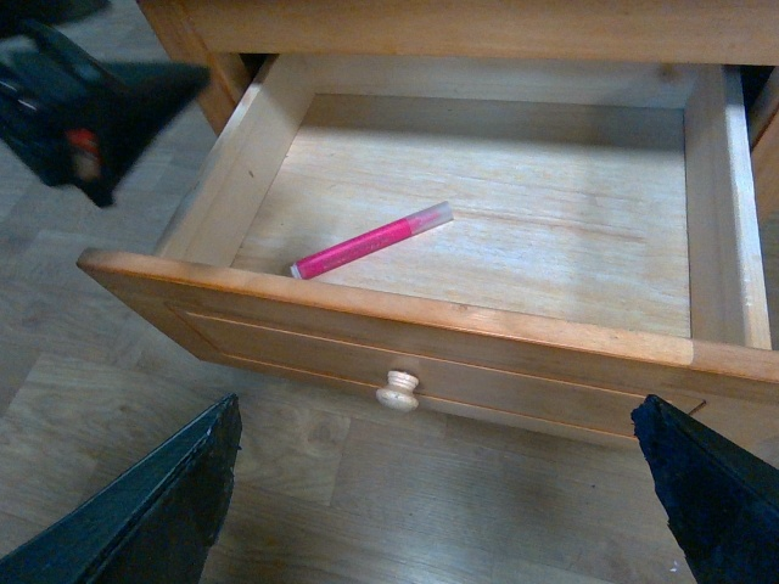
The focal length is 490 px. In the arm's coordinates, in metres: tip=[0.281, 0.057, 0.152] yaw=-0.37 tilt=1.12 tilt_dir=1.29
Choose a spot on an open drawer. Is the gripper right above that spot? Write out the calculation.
Open drawer: at (427, 336)
Going straight down, the gripper lands at: (476, 577)
Gap right in the image ≈ -0.008 m
Gap up in the image ≈ 0.074 m
Image right, in the arm's axes = (cos(yaw), sin(yaw)) = (cos(-0.37), sin(-0.37)) = (0.932, -0.362)
Image up, in the arm's axes = (-sin(yaw), cos(yaw)) = (0.362, 0.932)
Move = gap right × image right + gap up × image up = -0.008 × (0.932, -0.362) + 0.074 × (0.362, 0.932) = (0.019, 0.072) m
Goal = tip + move = (0.281, 0.057) + (0.019, 0.072) = (0.300, 0.129) m
Distance to move = √(0.019² + 0.072²) = 0.074 m
Lined up (within 0.02 m)? 0.074 ≥ 0.02, so no
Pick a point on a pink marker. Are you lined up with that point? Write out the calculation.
Pink marker: at (371, 242)
Going straight down, the gripper lands at: (476, 577)
Gap right in the image ≈ -0.053 m
Gap up in the image ≈ 0.196 m
Image right, in the arm's axes = (cos(yaw), sin(yaw)) = (cos(-0.37), sin(-0.37)) = (0.932, -0.362)
Image up, in the arm's axes = (-sin(yaw), cos(yaw)) = (0.362, 0.932)
Move = gap right × image right + gap up × image up = -0.053 × (0.932, -0.362) + 0.196 × (0.362, 0.932) = (0.022, 0.202) m
Goal = tip + move = (0.281, 0.057) + (0.022, 0.202) = (0.303, 0.259) m
Distance to move = √(0.022² + 0.202²) = 0.203 m
Lined up (within 0.02 m)? 0.203 ≥ 0.02, so no
